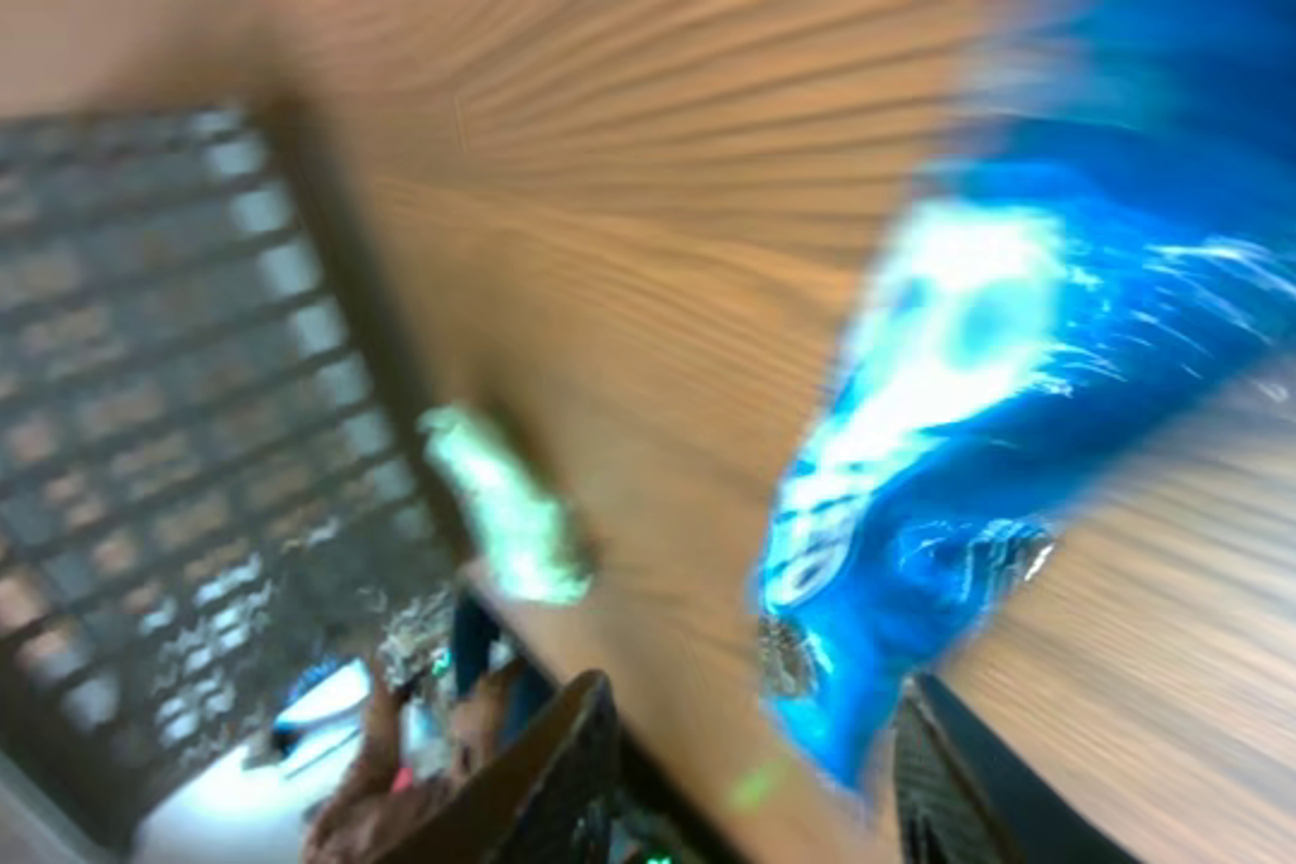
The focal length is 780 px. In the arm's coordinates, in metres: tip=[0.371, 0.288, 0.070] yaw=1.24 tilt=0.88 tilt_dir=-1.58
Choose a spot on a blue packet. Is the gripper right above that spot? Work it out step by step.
Blue packet: at (999, 457)
Where the gripper would land: (1050, 478)
Gap right in the image ≈ -0.006 m
Gap up in the image ≈ 0.003 m
Image right, in the arm's axes = (cos(yaw), sin(yaw)) = (cos(1.24), sin(1.24)) = (0.325, 0.946)
Image up, in the arm's axes = (-sin(yaw), cos(yaw)) = (-0.946, 0.325)
Move = gap right × image right + gap up × image up = -0.006 × (0.325, 0.946) + 0.003 × (-0.946, 0.325) = (-0.005, -0.005) m
Goal = tip + move = (0.371, 0.288) + (-0.005, -0.005) = (0.366, 0.283) m
Distance to move = √((-0.005)² + (-0.005)²) = 0.007 m
Lined up (within 0.02 m)? 0.007 < 0.02, so yes
